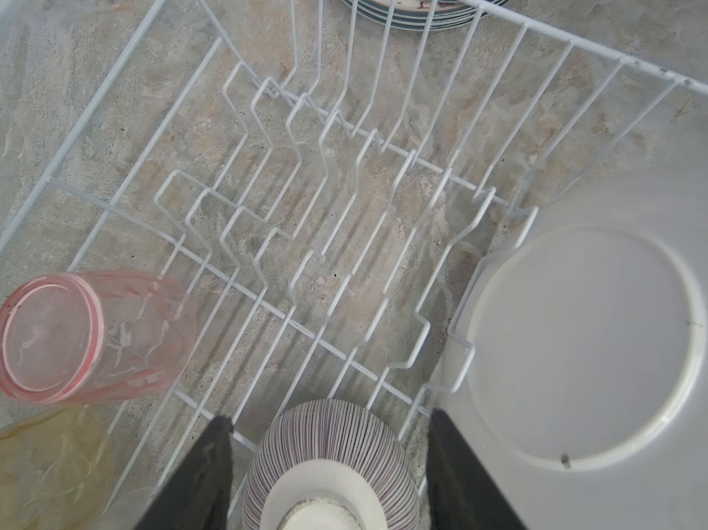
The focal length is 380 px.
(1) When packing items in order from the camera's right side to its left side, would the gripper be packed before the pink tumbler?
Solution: yes
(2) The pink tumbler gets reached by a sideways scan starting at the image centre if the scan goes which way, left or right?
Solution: left
